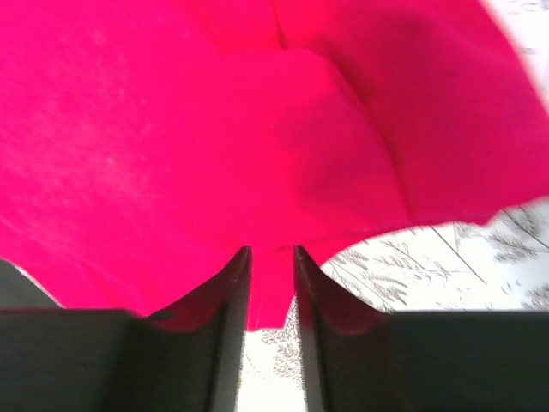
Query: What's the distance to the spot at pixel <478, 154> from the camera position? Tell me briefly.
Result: Relative to the camera, the spot at pixel <478, 154> sits at a depth of 5.3 in.
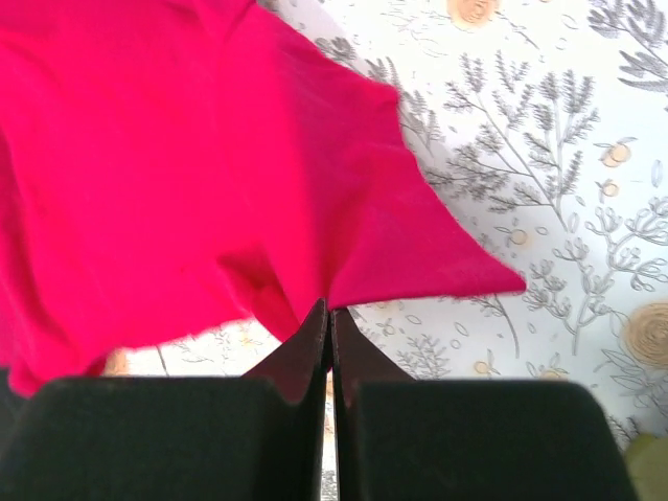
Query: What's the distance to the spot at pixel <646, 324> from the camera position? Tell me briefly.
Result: Relative to the camera, the spot at pixel <646, 324> sits at a depth of 9.3 in.
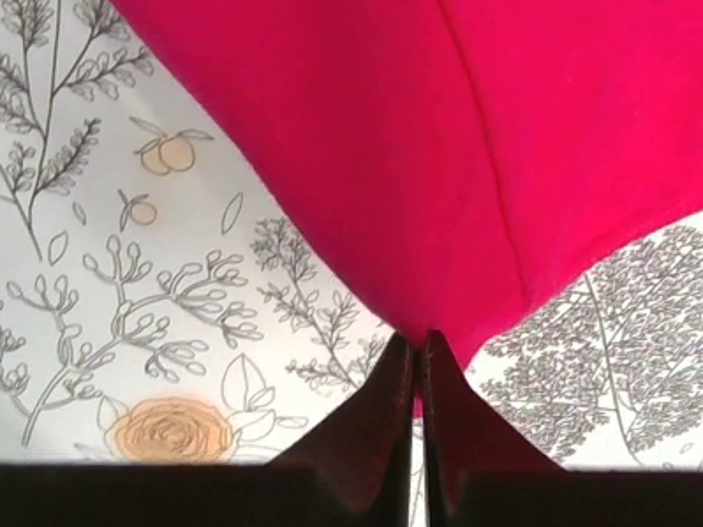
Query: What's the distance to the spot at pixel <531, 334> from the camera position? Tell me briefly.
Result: Relative to the camera, the spot at pixel <531, 334> sits at a depth of 9.0 in.
